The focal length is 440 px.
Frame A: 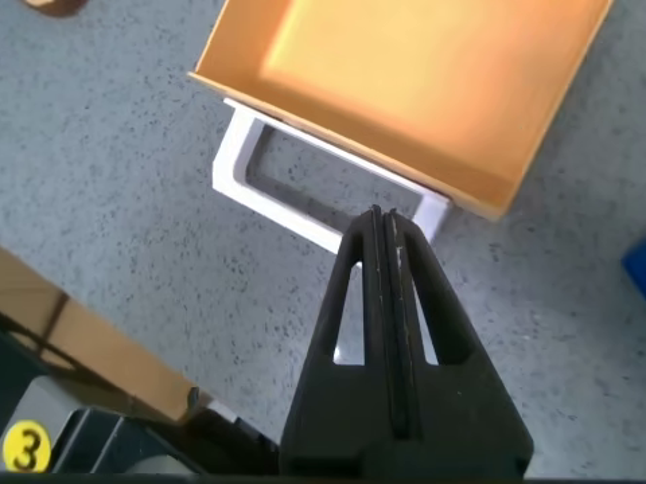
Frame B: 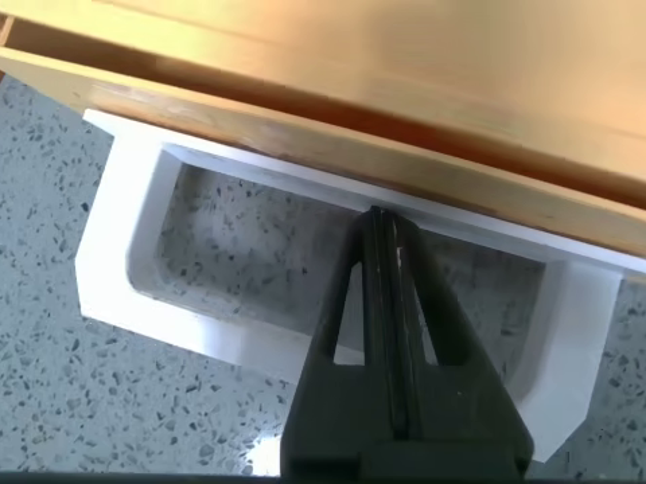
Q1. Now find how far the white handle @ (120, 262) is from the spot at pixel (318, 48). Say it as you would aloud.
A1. Eight centimetres.

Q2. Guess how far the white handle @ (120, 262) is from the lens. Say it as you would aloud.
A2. Thirteen centimetres.

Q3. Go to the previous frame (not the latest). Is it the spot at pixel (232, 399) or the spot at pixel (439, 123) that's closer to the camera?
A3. The spot at pixel (439, 123).

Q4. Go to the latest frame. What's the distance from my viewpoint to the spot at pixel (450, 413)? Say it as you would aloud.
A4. Seven centimetres.

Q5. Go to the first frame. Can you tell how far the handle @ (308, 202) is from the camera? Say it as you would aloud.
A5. Thirty centimetres.

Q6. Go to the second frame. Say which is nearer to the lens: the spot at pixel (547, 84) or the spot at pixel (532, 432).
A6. The spot at pixel (547, 84).

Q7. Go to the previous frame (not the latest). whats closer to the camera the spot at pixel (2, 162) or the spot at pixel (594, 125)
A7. The spot at pixel (594, 125).

